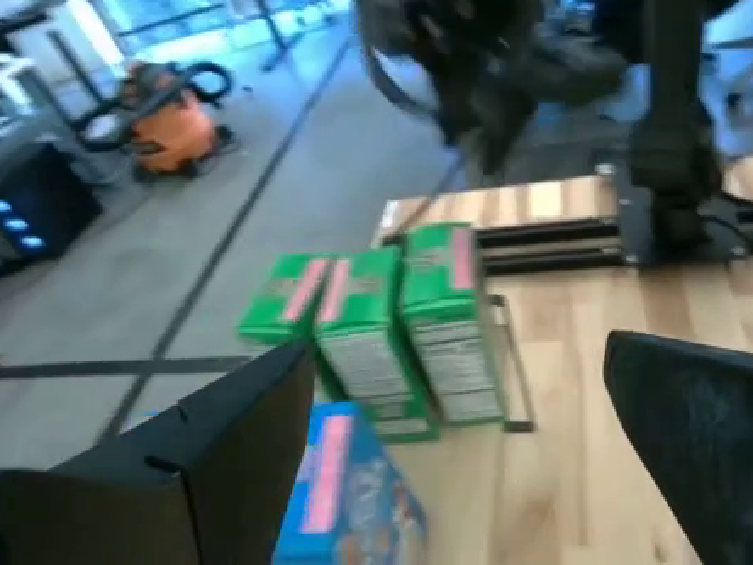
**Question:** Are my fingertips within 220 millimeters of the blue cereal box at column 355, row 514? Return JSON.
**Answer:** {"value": true}

